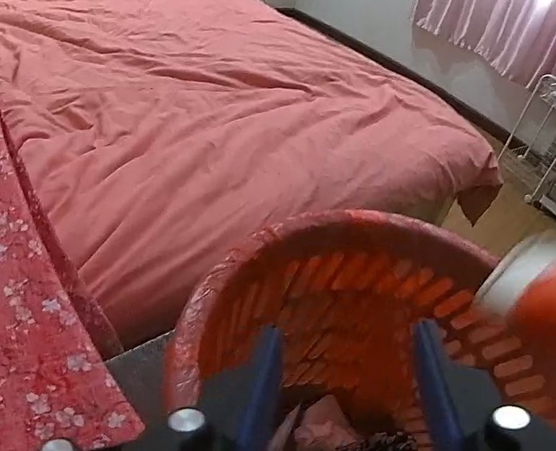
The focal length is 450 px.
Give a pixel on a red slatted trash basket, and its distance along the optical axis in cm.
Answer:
(352, 221), 31.1 cm

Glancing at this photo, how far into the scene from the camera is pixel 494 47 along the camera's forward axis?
1942mm

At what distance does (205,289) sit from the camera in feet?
0.809

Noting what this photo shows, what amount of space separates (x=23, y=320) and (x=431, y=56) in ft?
8.335

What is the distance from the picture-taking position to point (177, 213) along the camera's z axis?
63.3 centimetres

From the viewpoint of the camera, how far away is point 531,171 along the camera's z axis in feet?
6.276

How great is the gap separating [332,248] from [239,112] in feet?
2.044

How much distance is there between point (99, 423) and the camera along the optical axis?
0.171m

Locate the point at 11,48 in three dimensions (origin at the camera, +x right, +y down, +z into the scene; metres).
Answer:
(-0.733, -0.461, 0.966)

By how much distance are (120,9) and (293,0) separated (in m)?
1.920

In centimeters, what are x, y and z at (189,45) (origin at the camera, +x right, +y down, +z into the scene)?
(-25.4, -48.5, 112.8)

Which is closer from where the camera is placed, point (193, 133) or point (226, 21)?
point (193, 133)

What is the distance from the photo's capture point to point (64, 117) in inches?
30.29

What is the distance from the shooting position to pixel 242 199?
0.684 m

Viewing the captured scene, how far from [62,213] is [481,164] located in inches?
37.56

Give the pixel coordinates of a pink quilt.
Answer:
[180,84]

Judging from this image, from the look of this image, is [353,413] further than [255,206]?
No

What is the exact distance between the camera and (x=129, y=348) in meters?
0.541

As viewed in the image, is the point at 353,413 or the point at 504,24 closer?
the point at 353,413

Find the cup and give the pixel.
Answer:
(539, 285)
